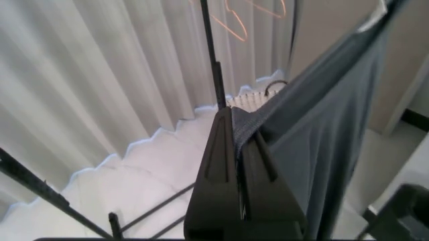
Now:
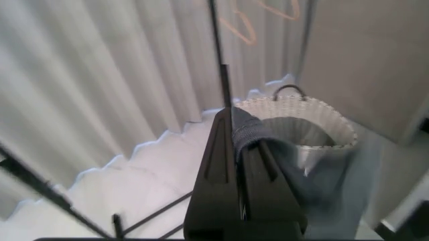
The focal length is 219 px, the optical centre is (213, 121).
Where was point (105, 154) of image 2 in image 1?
[99, 153]
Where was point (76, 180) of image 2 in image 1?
[70, 180]
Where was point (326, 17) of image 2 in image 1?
[313, 14]
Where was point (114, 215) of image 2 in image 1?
[111, 214]
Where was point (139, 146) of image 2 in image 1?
[132, 144]
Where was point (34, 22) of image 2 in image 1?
[23, 22]
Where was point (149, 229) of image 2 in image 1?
[146, 226]
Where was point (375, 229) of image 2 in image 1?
[362, 214]
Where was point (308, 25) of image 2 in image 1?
[296, 22]
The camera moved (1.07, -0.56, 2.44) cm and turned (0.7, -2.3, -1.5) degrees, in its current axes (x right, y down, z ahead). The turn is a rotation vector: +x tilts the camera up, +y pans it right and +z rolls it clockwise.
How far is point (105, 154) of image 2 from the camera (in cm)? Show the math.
Match in image 1: (99, 153)
Lens distortion: small
Without the rotation = (99, 153) rotated by (-0.7, 2.3, 1.5) degrees = (109, 152)
Disparity in x = 109 - 105 = 4 px, too small to triangulate
Depth ≈ 150.3 cm
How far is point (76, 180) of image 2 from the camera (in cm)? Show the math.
Match in image 1: (70, 180)
Lens distortion: small
Without the rotation = (70, 180) rotated by (-0.7, 2.3, 1.5) degrees = (80, 178)
Disparity in x = 80 - 76 = 4 px, too small to triangulate
Depth ≈ 146.7 cm
